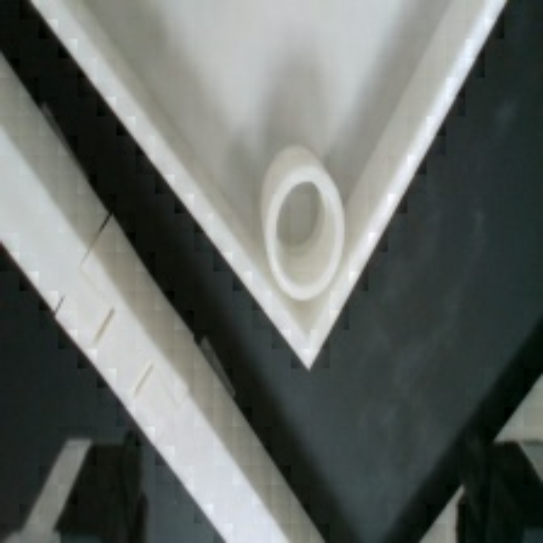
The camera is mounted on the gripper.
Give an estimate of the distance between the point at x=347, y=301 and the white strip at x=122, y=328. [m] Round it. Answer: 0.10 m
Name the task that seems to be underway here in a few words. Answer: Possibly assembling white parts
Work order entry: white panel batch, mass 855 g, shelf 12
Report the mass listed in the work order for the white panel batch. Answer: The listed mass is 855 g.
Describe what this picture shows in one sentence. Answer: A close view of a dark surface shows the corner of a white rimmed piece with a hollow white cylinder inside it, a long white strip to the left, and parts of a gripper at the bottom edge.
